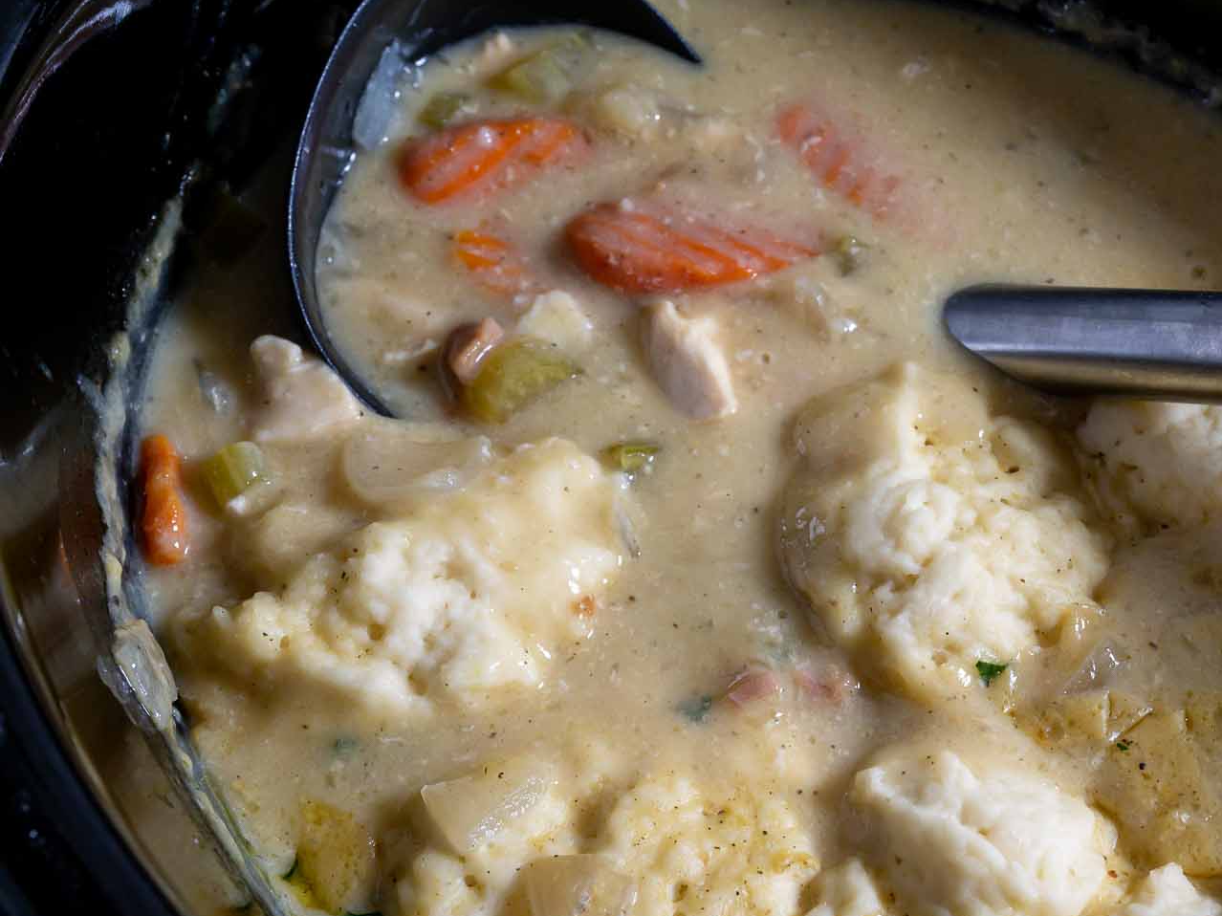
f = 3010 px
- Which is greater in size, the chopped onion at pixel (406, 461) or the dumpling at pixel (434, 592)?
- the dumpling
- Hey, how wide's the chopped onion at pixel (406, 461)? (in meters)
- 0.013 m
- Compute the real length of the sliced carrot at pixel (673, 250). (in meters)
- 0.045 m
